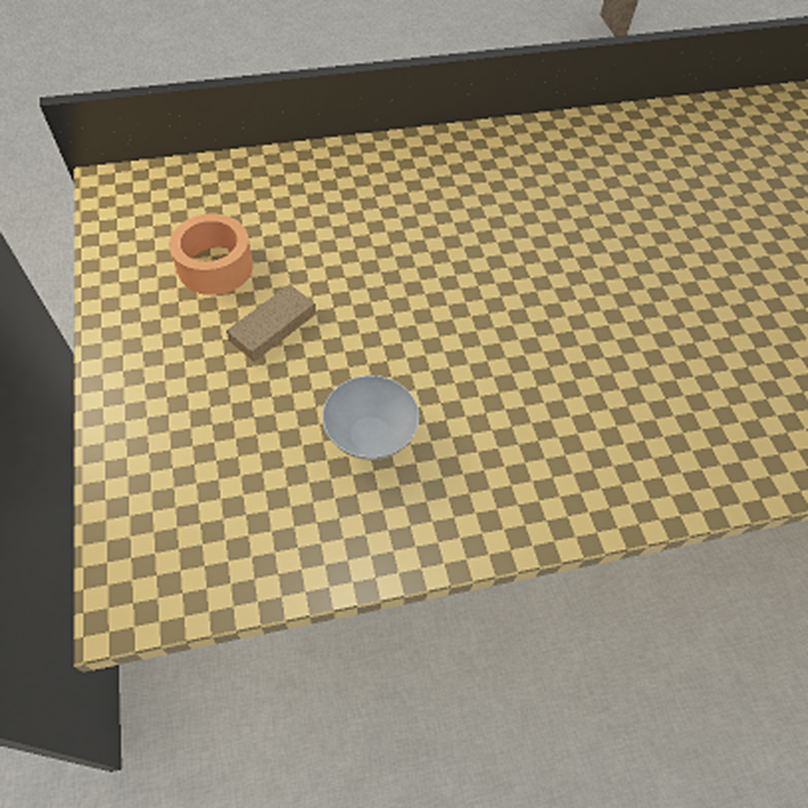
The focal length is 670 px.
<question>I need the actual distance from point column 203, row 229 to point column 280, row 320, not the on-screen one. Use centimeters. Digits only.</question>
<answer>19</answer>
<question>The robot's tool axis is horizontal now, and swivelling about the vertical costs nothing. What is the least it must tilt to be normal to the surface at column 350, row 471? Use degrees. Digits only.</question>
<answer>90</answer>
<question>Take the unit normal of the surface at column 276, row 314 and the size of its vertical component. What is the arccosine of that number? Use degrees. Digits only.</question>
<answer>1</answer>
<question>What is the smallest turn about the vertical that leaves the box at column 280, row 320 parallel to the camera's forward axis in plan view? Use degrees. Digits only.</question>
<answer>37</answer>
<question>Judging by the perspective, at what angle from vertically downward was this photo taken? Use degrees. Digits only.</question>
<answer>34</answer>
